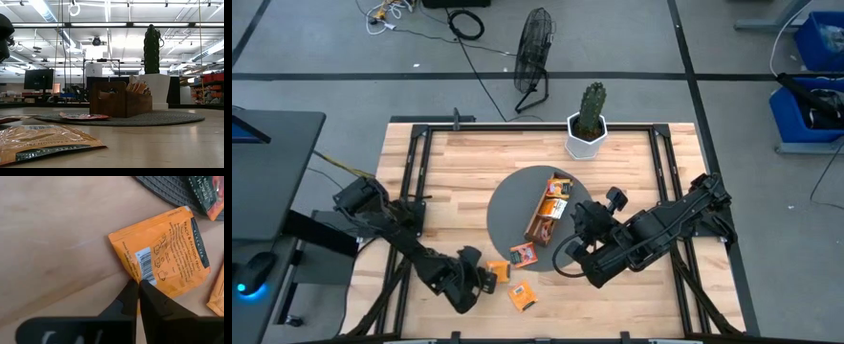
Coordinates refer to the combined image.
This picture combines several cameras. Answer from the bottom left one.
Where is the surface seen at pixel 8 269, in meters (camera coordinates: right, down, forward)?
(-0.049, 0.004, 0.076)

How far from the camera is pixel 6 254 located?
0.075 metres

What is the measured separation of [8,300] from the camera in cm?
7.6

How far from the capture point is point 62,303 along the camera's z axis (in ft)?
0.276

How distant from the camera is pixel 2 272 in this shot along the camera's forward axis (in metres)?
0.075

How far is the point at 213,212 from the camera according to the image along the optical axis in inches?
4.64

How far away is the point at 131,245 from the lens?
9.3 cm

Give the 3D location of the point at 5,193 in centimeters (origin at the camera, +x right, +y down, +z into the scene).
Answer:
(-5.0, -3.1, 7.5)

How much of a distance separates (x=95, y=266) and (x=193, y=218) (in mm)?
78

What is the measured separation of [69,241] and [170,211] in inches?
2.77

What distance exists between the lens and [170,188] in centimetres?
10.5

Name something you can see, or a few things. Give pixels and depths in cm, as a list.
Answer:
- barcode (146, 265): 9.8 cm

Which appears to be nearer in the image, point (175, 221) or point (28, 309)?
point (28, 309)

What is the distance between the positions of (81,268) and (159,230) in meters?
0.055

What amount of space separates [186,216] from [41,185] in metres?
0.092

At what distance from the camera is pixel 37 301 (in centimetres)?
8.1

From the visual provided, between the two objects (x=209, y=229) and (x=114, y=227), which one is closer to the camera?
(x=114, y=227)
